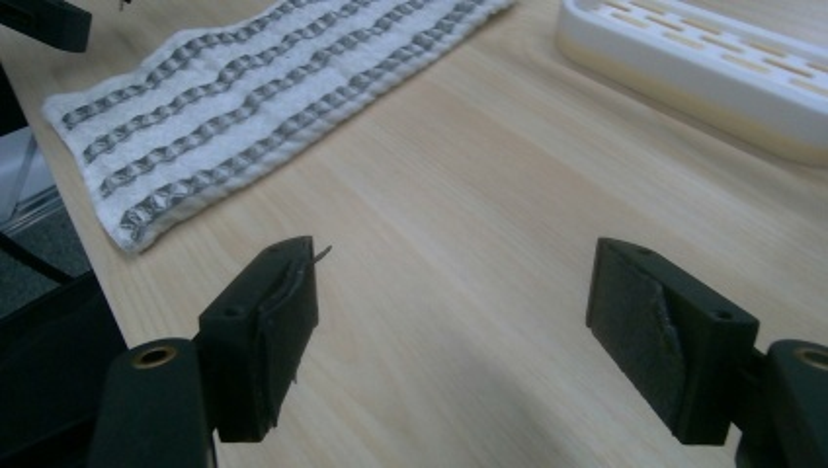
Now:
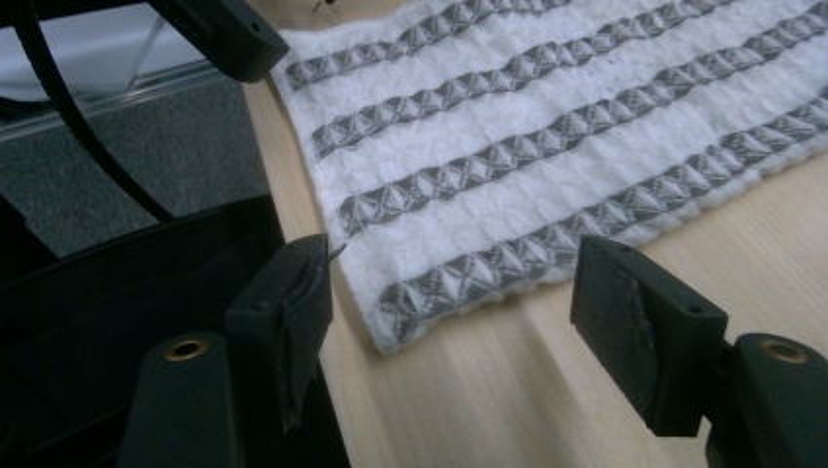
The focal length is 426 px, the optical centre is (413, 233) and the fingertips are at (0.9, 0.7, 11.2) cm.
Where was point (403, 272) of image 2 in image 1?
[134, 204]
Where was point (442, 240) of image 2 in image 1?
[161, 181]
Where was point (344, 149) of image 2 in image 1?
[103, 153]
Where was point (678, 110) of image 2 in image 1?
[323, 72]
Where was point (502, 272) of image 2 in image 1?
[195, 186]
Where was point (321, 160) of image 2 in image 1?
[88, 165]
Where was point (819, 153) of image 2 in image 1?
[410, 75]
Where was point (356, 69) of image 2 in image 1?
[113, 106]
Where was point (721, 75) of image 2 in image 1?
[350, 46]
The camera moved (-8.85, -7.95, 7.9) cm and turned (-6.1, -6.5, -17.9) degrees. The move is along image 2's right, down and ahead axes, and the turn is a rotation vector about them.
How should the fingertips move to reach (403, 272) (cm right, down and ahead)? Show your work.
Same point in image 1: (134, 204)
Lens distortion: small
Corrected for the turn = (134, 204) rotated by (6.1, 6.5, 17.9) degrees = (220, 88)
Disparity in y = 88 - 272 = -184 px
Pixels from centre = 88 - 233 = -145 px
Depth = (focal length · move down - pixels from centre · move ahead) / disparity = (426 · (-7.95) - (-145) · 7.9) / (-184) = (-3386.7 - (-1145.5)) / (-184) = -2241.2 / (-184) = 12.2 cm
Right of the camera = (x - centre x) · depth / focal length = (403 - 413) · 12.2 / 426 = -0.3 cm
Down from the camera = (y - centre y) · depth / focal length = (272 - 233) · 12.2 / 426 = 1.1 cm
From the fingertips = (right, down, depth) - fingertips = (-0.3, 1.1, 12.2) - (0.9, 0.7, 11.2) = (-1.2, 0.4, 1.0) cm
Would closing now pinch that exact spot? maybe
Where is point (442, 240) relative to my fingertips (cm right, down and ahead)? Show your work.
Same point in image 1: (161, 181)
Lens distortion: small
Corrected for the turn = (161, 181) rotated by (6.1, 6.5, 17.9) degrees = (250, 73)
Disparity in x = 250 - 442 = -192 px
Pixels from centre = 250 - 413 = -163 px
Depth = (focal length · move right - pixels from centre · move ahead) / disparity = (426 · (-8.85) - (-163) · 7.9) / (-192) = (-3770.1 - (-1287.7)) / (-192) = -2482.4 / (-192) = 12.9 cm
Right of the camera = (x - centre x) · depth / focal length = (442 - 413) · 12.9 / 426 = 0.9 cm
Down from the camera = (y - centre y) · depth / focal length = (240 - 233) · 12.9 / 426 = 0.2 cm
From the fingertips = (right, down, depth) - fingertips = (0.9, 0.2, 12.9) - (0.9, 0.7, 11.2) = (0.0, -0.5, 1.7) cm
Would closing now pinch that exact spot? no
